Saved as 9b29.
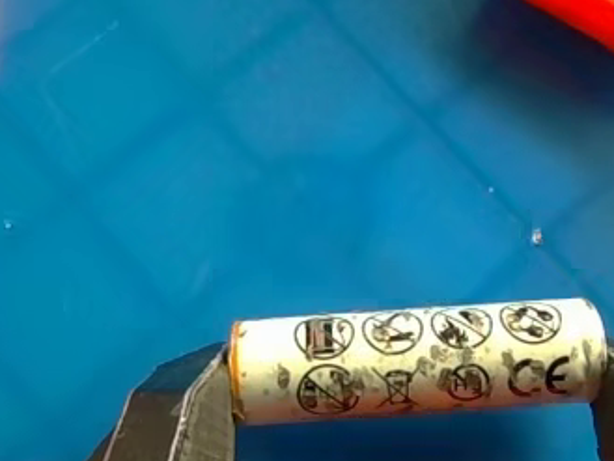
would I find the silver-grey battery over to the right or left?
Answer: Right.
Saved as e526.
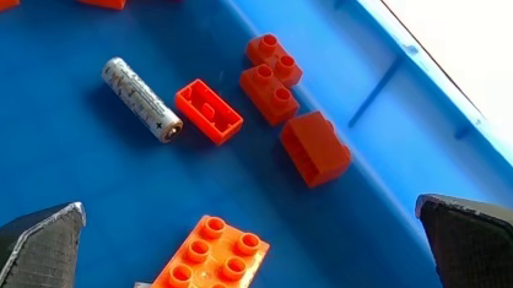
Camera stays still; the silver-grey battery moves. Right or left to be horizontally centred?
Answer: Right.
